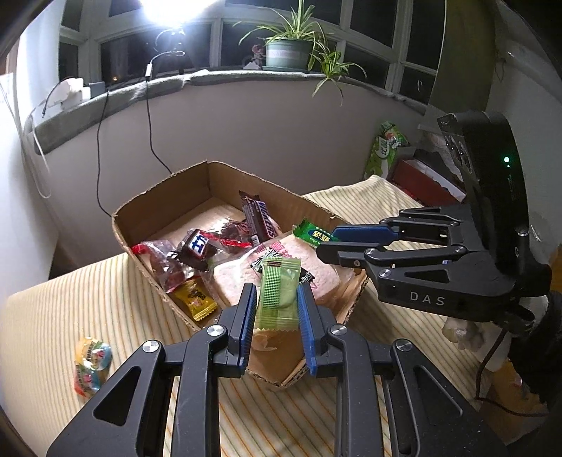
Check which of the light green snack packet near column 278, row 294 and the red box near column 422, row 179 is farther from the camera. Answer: the red box
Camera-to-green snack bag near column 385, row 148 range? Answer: 29.0 inches
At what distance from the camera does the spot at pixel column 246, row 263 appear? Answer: 7.8 inches
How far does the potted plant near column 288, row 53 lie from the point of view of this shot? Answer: 17.8 inches
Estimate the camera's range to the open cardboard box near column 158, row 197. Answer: 9.8 inches
